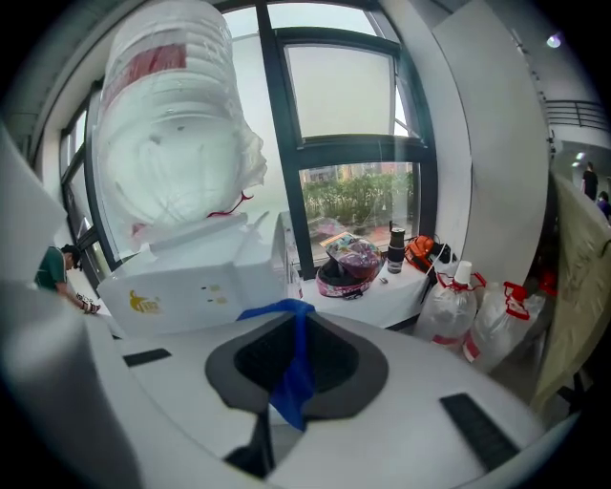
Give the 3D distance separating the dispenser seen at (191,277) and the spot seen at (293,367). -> 108 mm.
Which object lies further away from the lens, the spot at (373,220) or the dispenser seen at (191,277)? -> The spot at (373,220).
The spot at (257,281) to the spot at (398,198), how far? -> 1220 mm.
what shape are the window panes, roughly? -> roughly rectangular
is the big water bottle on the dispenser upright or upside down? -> upside down
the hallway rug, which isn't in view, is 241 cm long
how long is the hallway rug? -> 241 cm
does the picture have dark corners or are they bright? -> dark corners
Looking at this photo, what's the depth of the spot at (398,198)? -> 979 mm.
